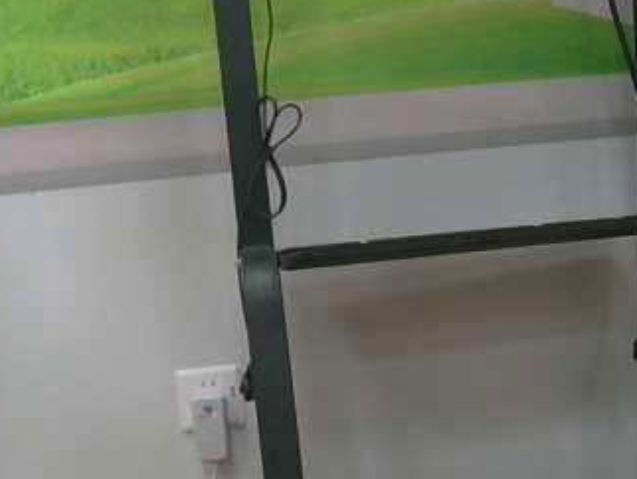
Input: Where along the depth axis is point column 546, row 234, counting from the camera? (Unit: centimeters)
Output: approximately 75.5 cm
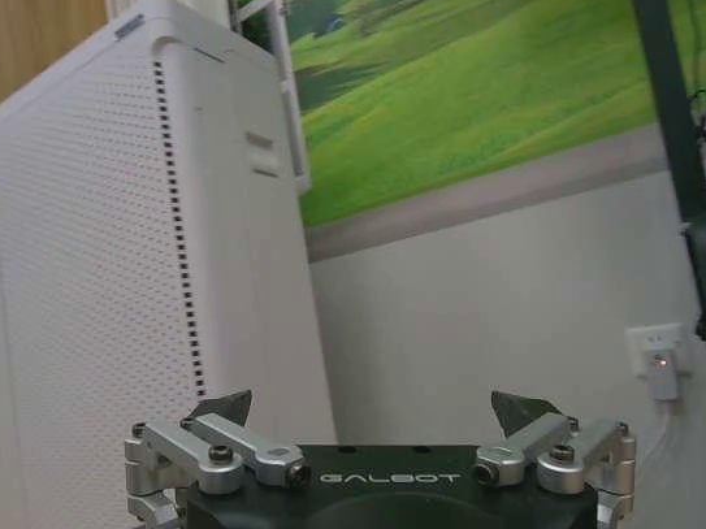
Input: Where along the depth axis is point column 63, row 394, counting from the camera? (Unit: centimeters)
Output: approximately 86.4 cm
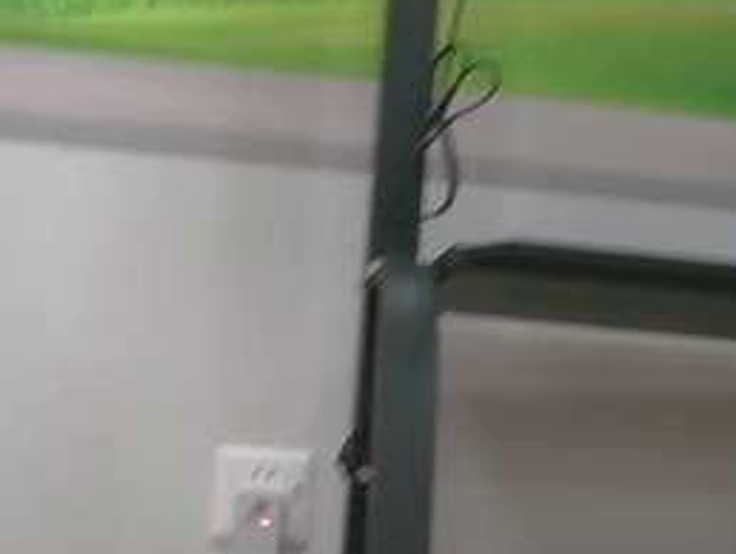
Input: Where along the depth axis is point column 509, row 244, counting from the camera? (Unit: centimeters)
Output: approximately 71.8 cm
